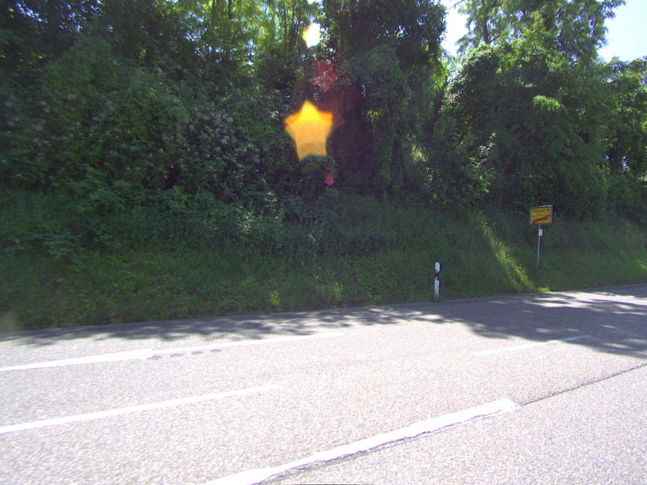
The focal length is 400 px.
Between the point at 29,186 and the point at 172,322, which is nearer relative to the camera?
the point at 172,322

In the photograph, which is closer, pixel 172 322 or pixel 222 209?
pixel 172 322

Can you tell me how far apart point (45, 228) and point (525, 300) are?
41.4 feet

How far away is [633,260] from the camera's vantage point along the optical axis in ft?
65.6

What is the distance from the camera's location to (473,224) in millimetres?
16265

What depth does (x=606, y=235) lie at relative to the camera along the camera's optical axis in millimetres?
20350

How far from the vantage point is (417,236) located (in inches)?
555

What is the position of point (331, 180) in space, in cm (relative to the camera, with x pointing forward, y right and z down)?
(1441, 30, -216)

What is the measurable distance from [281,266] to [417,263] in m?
4.62

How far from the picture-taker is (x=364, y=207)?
14.5 m

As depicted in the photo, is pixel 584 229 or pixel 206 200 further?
pixel 584 229

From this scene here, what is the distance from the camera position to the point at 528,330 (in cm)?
757

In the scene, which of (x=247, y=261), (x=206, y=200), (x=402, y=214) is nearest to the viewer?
(x=247, y=261)

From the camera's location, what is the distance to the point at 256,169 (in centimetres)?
1319

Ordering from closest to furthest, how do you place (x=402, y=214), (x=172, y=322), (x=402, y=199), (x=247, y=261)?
(x=172, y=322) < (x=247, y=261) < (x=402, y=214) < (x=402, y=199)

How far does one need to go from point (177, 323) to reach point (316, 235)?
5.15 metres

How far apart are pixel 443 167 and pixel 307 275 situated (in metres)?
7.98

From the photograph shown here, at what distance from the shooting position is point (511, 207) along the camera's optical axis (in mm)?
19337

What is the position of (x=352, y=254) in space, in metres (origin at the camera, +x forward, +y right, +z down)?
(12.60, 0.92, 0.35)

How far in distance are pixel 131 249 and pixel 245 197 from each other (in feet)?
13.3

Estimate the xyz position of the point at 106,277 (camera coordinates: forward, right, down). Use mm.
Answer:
(8929, -4803, 753)

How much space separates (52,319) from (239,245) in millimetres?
4526

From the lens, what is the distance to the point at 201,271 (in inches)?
388
